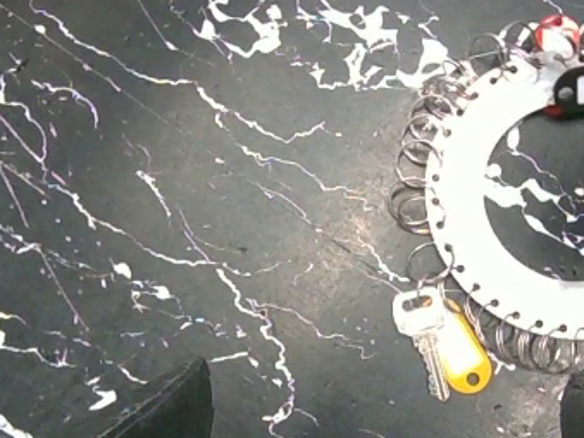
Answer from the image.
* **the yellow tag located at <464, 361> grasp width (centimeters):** 2.0
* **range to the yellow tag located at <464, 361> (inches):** 12.6
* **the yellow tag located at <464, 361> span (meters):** 0.038
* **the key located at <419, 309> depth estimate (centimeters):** 32.2
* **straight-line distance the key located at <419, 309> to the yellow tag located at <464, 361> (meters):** 0.032
